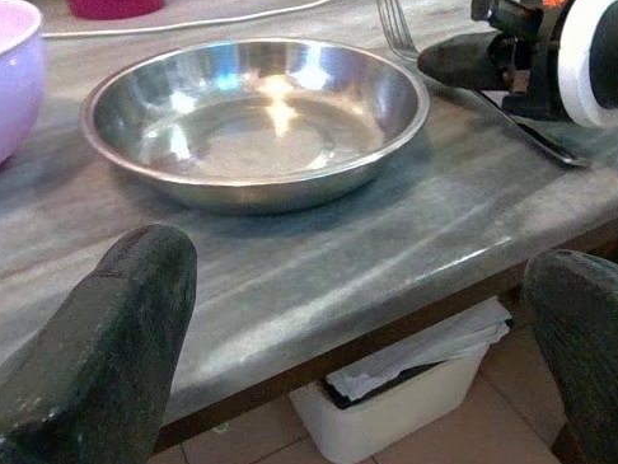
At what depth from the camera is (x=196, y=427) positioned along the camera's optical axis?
17.0 centimetres

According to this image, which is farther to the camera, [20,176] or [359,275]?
[20,176]

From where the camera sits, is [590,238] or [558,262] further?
[590,238]

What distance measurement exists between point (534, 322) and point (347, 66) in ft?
0.729

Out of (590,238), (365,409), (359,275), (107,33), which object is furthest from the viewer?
(365,409)

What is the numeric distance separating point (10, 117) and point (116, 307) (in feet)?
0.597

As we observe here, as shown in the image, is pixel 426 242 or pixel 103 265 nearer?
pixel 103 265

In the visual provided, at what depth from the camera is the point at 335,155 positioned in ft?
0.842

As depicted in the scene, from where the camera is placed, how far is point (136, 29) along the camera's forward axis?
1.348ft

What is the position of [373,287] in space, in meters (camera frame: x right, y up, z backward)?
(0.024, -0.021, -0.192)

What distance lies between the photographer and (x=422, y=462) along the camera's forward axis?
858 millimetres

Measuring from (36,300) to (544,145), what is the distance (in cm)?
24.3

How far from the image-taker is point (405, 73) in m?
0.265

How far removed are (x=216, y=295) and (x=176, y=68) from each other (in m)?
0.148

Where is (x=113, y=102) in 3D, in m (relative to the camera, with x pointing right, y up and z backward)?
(-0.094, 0.063, -0.252)

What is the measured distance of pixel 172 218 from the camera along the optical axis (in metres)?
0.223

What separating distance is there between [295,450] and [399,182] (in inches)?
29.54

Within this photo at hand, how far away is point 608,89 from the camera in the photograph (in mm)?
224

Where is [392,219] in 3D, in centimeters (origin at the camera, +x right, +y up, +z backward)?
(3.6, 0.6, -22.2)

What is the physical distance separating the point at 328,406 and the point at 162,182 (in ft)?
1.902

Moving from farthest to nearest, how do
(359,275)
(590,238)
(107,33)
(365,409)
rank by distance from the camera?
(365,409), (107,33), (590,238), (359,275)

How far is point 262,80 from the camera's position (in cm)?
29.1

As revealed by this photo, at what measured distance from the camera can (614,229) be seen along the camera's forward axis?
239 mm
